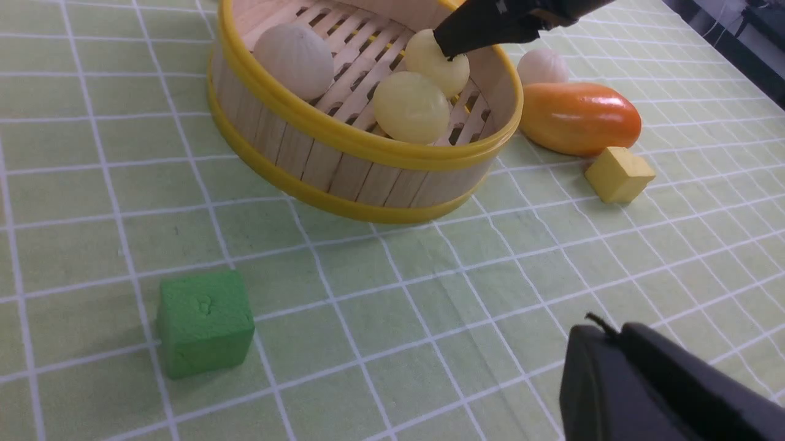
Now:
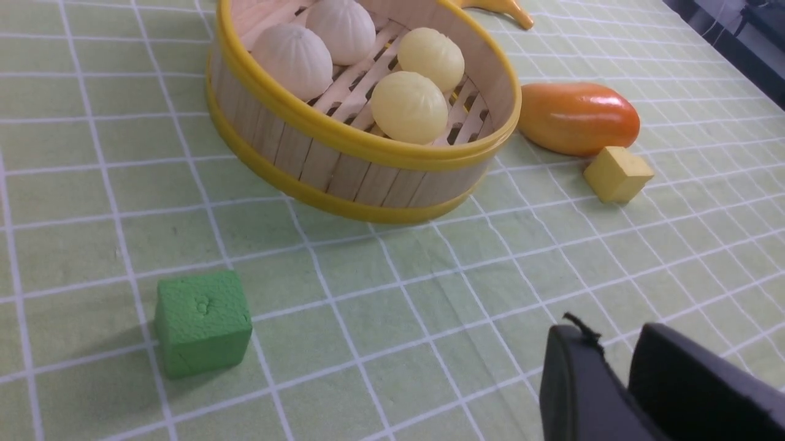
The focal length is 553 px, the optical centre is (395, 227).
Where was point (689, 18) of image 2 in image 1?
[690, 19]
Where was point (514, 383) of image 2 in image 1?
[516, 383]
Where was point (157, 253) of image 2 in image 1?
[159, 253]
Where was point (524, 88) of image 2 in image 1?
[525, 89]
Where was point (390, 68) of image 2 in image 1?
[391, 69]
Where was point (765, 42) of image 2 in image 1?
[766, 43]
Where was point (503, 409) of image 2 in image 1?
[505, 409]
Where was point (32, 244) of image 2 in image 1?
[34, 243]
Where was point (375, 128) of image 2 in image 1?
[377, 129]
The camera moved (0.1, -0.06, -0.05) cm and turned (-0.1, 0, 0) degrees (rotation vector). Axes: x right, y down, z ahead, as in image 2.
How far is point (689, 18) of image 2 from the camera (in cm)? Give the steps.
Match in image 1: (690, 19)
Lens distortion: small
Corrected for the turn = (690, 19) rotated by (0.1, 0, 0) degrees = (690, 18)
Disparity in x = 690 - 689 = 1 px, too small to triangulate
Depth ≈ 115.5 cm
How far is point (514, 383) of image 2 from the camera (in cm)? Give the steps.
Match in image 1: (516, 383)
Lens distortion: small
Corrected for the turn = (516, 383) rotated by (0.1, 0, 0) degrees = (516, 382)
Disparity in x = 516 - 514 = 2 px, too small to triangulate
Depth ≈ 31.9 cm
